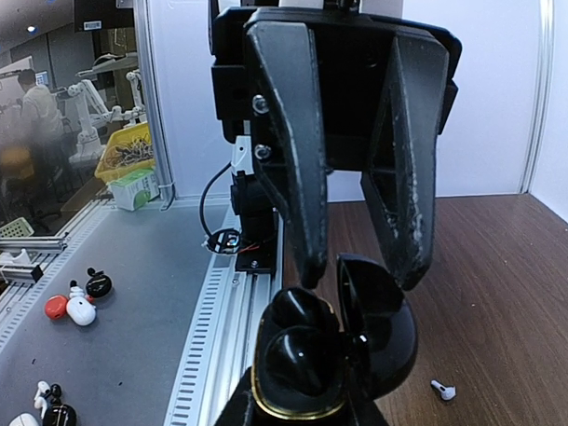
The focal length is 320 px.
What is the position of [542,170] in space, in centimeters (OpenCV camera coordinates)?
(72.8, -12.2, 67.8)

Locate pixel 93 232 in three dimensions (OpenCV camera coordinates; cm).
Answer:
(-45.8, 4.7, 66.6)

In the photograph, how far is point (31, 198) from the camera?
2525 millimetres

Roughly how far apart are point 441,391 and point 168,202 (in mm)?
709

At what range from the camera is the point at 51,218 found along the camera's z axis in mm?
2486

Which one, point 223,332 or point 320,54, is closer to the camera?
point 320,54

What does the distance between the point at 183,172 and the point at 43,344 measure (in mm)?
518

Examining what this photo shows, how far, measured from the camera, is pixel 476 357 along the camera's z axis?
324 millimetres

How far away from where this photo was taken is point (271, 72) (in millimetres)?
80

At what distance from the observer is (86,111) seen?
3.598 feet

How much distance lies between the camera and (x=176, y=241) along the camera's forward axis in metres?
0.613

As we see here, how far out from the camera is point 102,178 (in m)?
0.897

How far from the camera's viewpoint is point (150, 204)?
30.30 inches

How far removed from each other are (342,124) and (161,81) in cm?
67.9

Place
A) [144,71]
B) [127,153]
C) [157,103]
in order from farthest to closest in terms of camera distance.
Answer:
[127,153] → [157,103] → [144,71]

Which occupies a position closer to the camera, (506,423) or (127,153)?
(506,423)

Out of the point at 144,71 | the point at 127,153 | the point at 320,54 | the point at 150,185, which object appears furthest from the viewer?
the point at 127,153

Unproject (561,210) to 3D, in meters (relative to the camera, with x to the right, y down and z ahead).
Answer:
(0.724, -0.008, 0.605)

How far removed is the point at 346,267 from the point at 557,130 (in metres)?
0.898

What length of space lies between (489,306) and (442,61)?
45.0cm

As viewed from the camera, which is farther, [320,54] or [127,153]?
[127,153]

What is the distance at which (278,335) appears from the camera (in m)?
0.070
